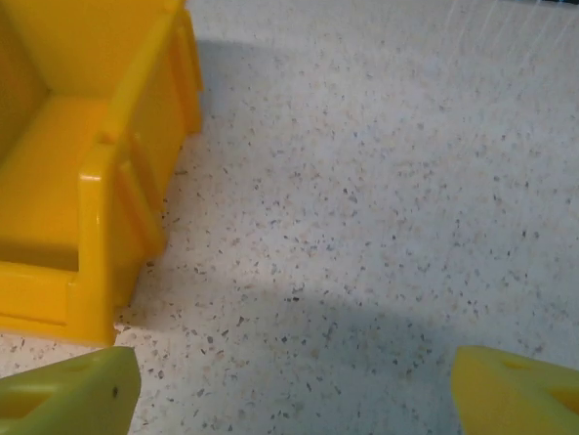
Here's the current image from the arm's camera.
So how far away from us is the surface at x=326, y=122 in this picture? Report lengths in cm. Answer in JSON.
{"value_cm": 25.6}
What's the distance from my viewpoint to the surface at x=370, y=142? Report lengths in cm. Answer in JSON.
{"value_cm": 24.6}
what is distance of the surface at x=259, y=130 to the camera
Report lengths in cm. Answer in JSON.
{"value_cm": 25.0}
